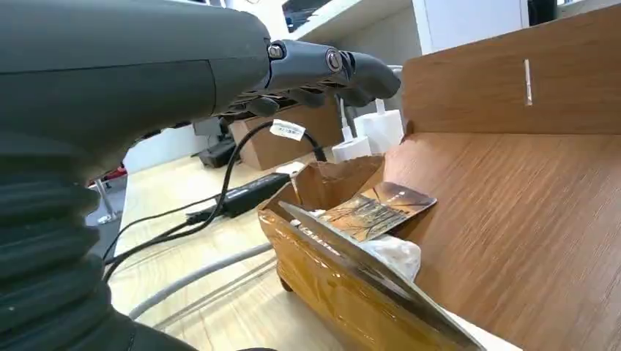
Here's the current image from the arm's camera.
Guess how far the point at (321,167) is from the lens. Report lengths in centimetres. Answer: Approx. 23.3 centimeters.
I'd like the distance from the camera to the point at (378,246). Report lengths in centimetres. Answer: Approx. 16.1 centimeters.
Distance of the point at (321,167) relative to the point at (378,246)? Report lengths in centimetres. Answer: Approx. 8.8 centimeters.
